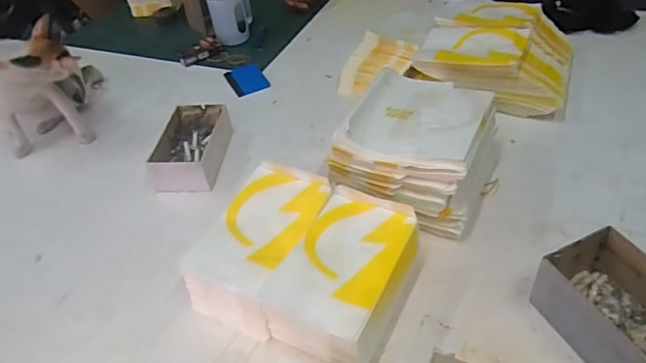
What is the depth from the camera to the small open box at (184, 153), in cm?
80.8
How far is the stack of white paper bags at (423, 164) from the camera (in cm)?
70.3
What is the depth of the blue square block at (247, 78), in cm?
100.8
